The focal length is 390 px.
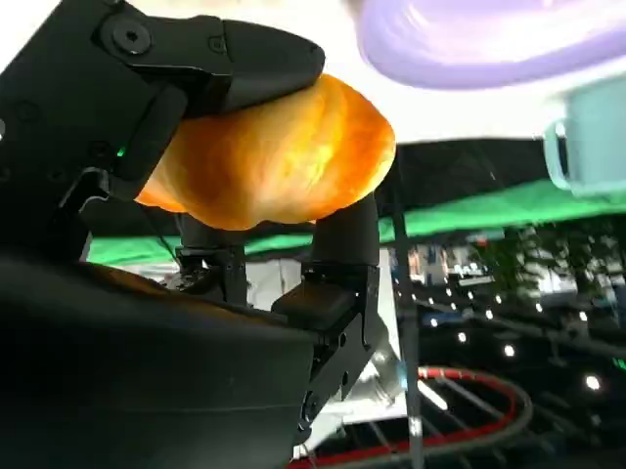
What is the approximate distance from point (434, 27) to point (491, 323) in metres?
4.96

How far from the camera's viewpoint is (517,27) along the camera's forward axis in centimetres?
21.6

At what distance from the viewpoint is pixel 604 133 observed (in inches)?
13.22

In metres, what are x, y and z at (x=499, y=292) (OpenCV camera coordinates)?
(2.222, 0.653, 4.558)

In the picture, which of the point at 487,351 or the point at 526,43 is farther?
the point at 487,351

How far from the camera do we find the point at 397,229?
83.1cm

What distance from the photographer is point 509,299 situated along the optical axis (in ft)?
14.93

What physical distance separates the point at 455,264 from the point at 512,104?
454.7 cm

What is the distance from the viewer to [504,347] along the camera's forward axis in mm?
4459

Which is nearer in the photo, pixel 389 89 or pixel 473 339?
pixel 389 89

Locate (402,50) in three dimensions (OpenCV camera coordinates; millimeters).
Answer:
(51, -107, 217)

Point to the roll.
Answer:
[269,157]

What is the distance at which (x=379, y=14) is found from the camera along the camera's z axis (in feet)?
0.58

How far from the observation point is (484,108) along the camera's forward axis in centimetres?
37.4

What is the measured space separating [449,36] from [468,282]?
4.81 metres

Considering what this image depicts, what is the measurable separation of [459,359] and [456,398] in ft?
2.33

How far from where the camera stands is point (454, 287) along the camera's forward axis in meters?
4.69

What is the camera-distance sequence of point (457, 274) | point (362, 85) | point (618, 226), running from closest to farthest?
point (362, 85) → point (618, 226) → point (457, 274)
